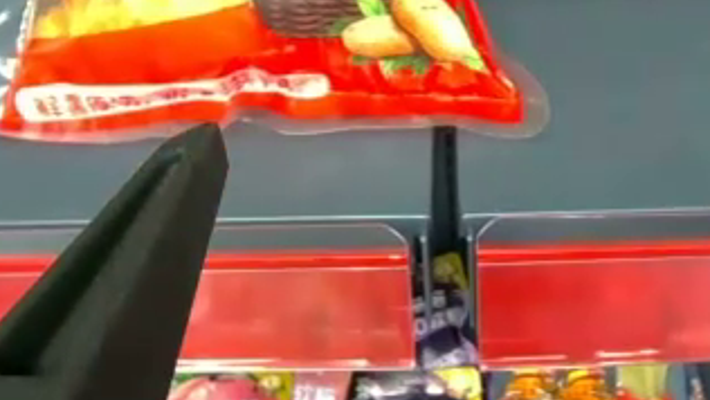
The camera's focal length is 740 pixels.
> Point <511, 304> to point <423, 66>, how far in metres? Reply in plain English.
The straight-line distance between point <511, 304> and point <423, 66> is 0.104 m.
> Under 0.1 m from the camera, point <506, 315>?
no
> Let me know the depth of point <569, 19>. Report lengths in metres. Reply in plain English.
Looking through the camera, point <569, 19> is about 0.342 m away.
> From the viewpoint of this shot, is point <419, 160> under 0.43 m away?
yes
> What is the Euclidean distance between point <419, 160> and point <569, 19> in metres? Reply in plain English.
Straight-line distance, point <419, 160> to point <569, 19>: 0.111 m.
